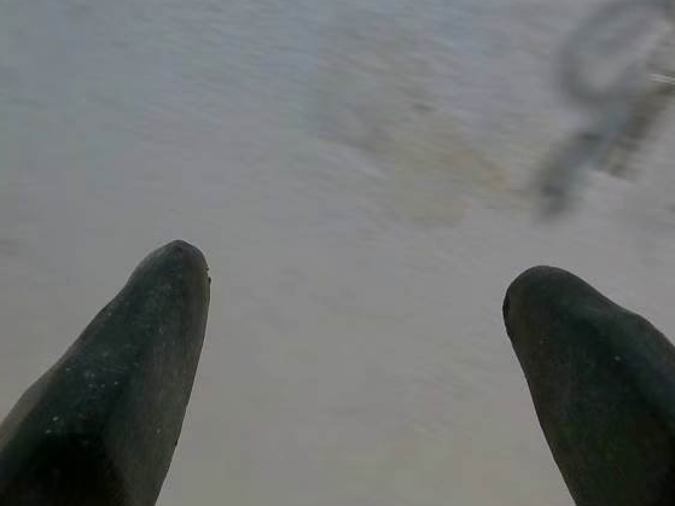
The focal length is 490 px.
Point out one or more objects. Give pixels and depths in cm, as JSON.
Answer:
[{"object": "keys", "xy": [621, 99], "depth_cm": 18.9}]

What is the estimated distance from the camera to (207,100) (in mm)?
217

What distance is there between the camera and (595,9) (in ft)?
0.58

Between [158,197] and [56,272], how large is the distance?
9.9 centimetres

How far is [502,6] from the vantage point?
18.0 centimetres

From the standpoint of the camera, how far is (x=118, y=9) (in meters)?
0.20

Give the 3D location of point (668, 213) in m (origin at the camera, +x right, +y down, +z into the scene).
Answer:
(0.138, -0.017, 0.209)

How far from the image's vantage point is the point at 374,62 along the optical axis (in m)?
0.20

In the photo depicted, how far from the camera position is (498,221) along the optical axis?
0.23m

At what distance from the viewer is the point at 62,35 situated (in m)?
0.21

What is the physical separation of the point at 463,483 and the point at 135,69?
0.31 m

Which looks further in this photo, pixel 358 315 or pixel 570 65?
pixel 358 315

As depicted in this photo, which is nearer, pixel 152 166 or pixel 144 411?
pixel 144 411

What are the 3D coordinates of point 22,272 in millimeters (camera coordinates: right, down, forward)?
(-198, 12, 295)

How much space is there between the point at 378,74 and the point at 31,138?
0.584 ft

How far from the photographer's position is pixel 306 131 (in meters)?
0.22

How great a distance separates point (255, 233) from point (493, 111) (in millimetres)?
125
